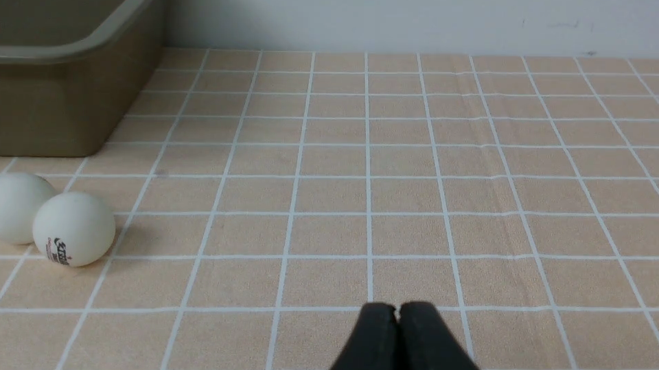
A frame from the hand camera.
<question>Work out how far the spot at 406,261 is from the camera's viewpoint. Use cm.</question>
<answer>34.9 centimeters.</answer>
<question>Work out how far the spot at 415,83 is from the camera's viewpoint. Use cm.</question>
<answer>52.3 centimeters.</answer>
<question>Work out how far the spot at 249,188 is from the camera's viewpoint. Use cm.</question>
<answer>40.9 centimeters.</answer>
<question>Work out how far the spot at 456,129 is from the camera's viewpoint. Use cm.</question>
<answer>46.3 centimeters.</answer>
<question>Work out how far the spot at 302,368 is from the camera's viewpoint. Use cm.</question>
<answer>29.4 centimeters.</answer>
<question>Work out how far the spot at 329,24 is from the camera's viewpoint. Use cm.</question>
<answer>56.6 centimeters.</answer>
